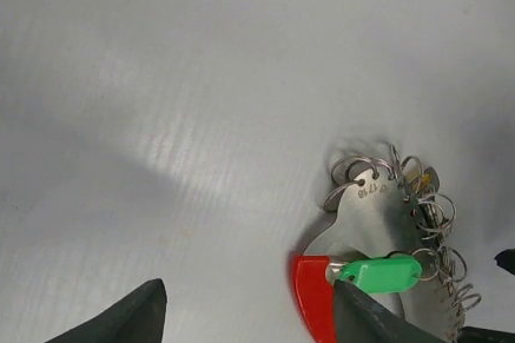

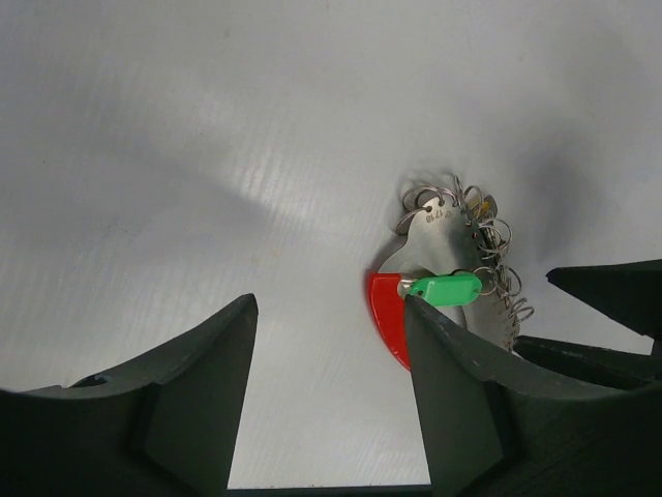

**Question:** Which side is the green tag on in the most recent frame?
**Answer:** right

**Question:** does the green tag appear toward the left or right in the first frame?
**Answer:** right

